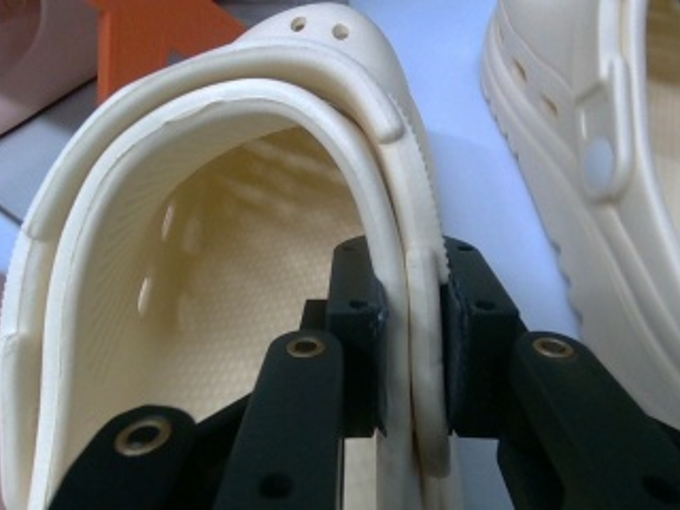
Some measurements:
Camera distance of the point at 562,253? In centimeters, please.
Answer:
17.4cm
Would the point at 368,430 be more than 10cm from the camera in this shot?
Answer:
No
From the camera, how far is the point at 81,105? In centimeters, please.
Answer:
32.0cm
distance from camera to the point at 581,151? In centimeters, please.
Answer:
15.0cm
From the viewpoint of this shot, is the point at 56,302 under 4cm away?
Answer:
No
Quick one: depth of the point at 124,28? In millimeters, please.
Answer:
204mm
